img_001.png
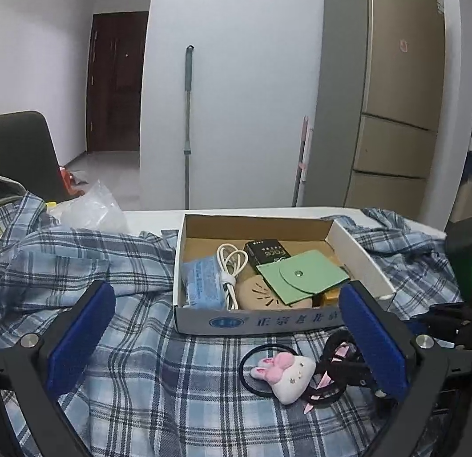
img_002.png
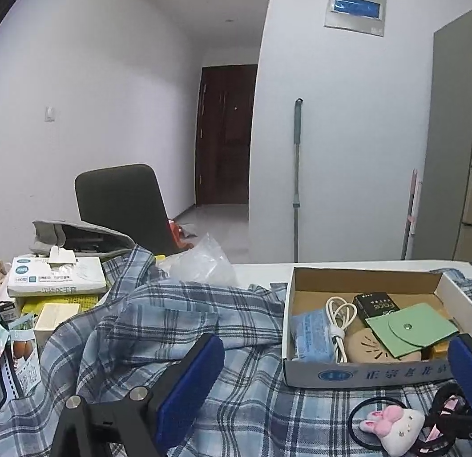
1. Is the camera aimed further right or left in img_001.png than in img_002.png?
right
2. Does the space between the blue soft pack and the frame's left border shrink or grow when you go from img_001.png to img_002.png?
grow
